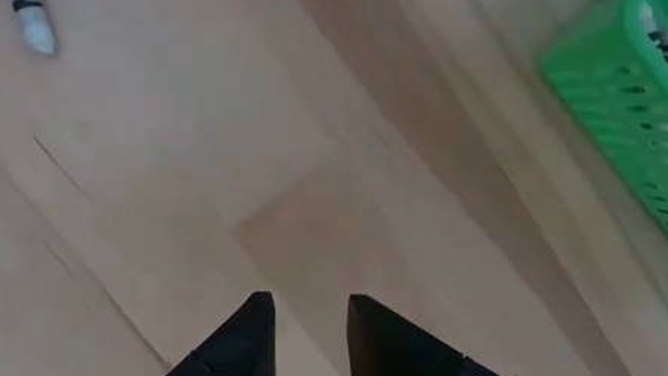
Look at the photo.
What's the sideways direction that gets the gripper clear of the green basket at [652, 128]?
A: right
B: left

B

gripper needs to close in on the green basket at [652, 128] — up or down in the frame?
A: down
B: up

B

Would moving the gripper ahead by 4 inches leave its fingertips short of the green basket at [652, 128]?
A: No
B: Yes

A

